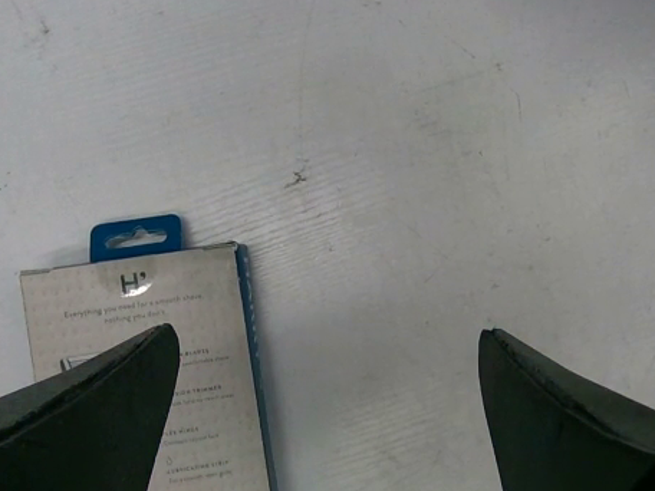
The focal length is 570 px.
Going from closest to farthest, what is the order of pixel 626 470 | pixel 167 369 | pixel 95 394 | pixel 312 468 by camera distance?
pixel 626 470 < pixel 95 394 < pixel 167 369 < pixel 312 468

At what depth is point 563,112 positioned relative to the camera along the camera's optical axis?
33.6 cm

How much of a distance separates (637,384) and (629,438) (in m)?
0.30

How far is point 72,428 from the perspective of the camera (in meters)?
0.09

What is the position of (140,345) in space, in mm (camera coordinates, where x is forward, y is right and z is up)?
(126, -42, -22)

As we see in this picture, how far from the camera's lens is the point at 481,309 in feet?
1.08

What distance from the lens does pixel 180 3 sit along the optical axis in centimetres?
33.6

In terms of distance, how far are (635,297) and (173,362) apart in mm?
291

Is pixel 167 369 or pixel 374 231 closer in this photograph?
pixel 167 369

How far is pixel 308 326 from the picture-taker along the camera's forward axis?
32.7cm

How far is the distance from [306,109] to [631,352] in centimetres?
24.1

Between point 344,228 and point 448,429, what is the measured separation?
5.24 inches

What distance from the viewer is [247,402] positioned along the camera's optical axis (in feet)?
0.95

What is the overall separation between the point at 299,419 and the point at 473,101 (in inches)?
8.39

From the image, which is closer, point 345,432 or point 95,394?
point 95,394

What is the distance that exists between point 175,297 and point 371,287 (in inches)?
4.31

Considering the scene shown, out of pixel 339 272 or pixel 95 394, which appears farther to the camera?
pixel 339 272

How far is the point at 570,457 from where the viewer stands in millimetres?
86

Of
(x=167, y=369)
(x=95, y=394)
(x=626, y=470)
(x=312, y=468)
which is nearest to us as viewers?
(x=626, y=470)

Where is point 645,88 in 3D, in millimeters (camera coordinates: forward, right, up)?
(337, 193, 95)

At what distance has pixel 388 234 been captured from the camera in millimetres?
330

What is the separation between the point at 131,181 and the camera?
33.0 cm

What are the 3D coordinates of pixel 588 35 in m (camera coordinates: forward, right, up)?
(0.338, 0.157, 0.127)
